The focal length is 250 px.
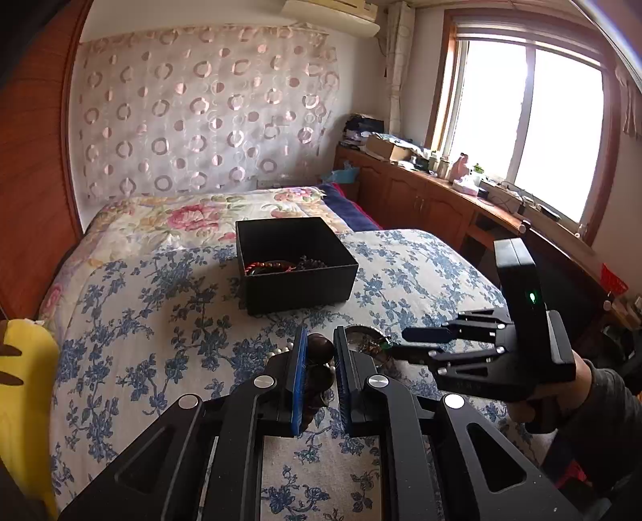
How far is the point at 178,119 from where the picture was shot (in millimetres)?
1412

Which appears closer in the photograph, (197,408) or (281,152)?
(197,408)

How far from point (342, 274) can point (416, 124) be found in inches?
84.48

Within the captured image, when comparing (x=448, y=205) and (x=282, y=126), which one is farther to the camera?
(x=282, y=126)

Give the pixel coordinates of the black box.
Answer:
(295, 263)

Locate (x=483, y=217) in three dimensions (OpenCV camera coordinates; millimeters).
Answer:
(920, -314, 1154)

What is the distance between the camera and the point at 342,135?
2.13 meters

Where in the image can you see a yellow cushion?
[20, 401]

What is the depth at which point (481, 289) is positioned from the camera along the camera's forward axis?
0.38 metres

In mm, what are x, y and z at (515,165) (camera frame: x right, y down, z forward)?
(1348, -745, 1198)

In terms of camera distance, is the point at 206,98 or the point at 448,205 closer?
the point at 448,205

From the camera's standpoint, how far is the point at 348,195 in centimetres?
197.8

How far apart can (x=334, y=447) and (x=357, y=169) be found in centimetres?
208.9

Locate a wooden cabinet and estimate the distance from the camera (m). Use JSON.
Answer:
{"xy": [433, 204], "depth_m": 1.411}

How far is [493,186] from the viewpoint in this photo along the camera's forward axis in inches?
51.75

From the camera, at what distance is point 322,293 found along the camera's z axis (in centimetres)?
28.4

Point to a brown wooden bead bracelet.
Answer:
(320,350)

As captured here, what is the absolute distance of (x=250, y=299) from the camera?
250 millimetres

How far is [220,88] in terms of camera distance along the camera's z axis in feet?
4.66

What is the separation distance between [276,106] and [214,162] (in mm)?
705

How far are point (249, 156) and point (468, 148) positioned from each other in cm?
183.5
